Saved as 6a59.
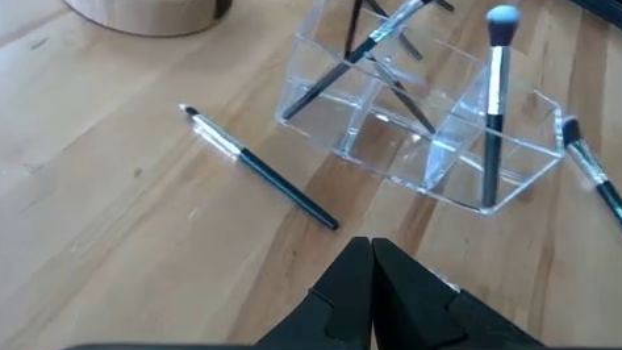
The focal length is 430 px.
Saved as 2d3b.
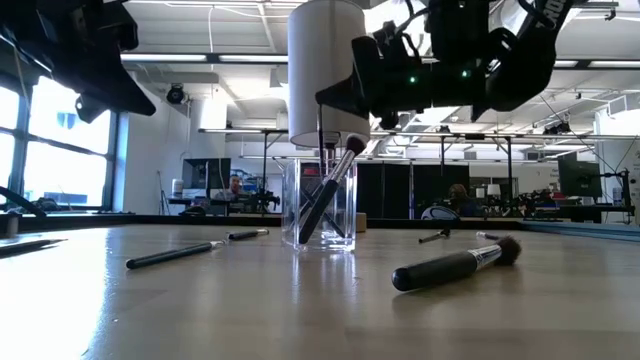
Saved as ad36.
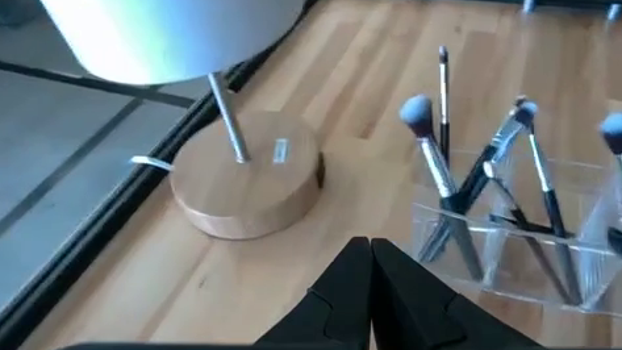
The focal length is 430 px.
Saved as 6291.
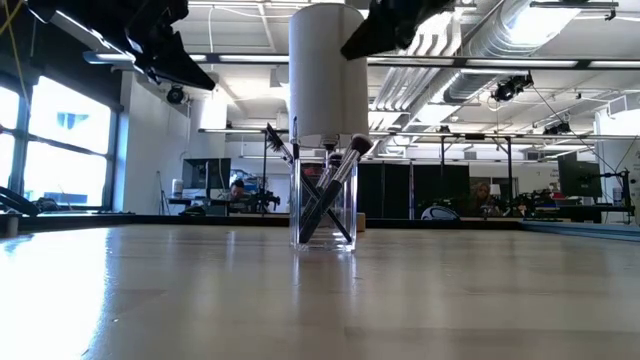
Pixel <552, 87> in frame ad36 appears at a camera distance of 45.6 cm.
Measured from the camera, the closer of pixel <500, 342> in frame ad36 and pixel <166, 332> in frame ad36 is pixel <500, 342> in frame ad36.
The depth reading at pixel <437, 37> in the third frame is 56.0 cm.
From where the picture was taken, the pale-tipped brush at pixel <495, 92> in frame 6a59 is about 28.9 cm away.
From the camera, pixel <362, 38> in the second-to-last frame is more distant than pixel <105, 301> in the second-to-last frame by 22.9 cm.
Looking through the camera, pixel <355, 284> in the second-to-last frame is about 7.6 cm away.
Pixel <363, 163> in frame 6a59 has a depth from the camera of 32.0 cm.
